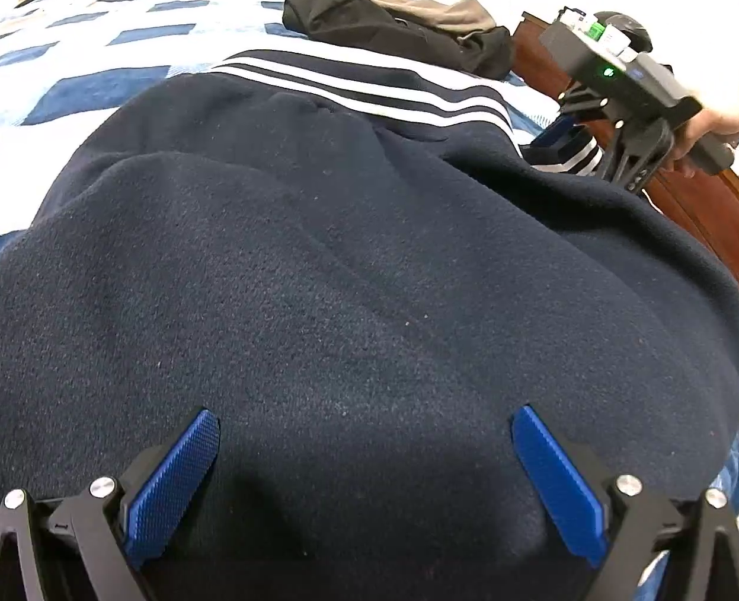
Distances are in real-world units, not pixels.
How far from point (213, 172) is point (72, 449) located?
0.137 meters

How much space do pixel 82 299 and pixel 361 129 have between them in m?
0.181

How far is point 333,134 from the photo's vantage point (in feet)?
0.670

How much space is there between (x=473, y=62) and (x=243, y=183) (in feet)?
2.100

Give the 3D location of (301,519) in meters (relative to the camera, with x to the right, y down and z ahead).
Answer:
(-0.021, 0.066, 0.095)

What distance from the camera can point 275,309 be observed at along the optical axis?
13.1 centimetres

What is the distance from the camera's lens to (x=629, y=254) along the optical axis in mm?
183

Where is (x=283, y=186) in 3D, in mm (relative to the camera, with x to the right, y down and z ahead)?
(-42, -56, 170)

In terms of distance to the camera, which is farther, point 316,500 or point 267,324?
point 267,324

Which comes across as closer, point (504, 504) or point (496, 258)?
point (504, 504)

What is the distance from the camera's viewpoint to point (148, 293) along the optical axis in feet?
0.401

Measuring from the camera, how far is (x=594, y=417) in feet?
0.405

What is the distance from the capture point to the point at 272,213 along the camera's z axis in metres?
0.156

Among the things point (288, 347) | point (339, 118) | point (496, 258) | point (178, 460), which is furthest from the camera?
point (339, 118)

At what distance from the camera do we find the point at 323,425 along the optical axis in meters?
0.110

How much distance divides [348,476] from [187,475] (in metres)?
0.048

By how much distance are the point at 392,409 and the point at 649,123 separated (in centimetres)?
26.6

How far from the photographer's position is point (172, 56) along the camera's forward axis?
0.351 m

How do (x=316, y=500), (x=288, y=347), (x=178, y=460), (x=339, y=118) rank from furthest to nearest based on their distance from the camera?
1. (x=339, y=118)
2. (x=288, y=347)
3. (x=316, y=500)
4. (x=178, y=460)

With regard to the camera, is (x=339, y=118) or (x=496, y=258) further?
(x=339, y=118)

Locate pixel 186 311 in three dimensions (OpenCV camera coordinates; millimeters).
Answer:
(-68, 4, 123)

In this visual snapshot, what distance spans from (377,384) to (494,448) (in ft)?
0.155

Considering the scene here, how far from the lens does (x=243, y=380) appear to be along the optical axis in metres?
0.116
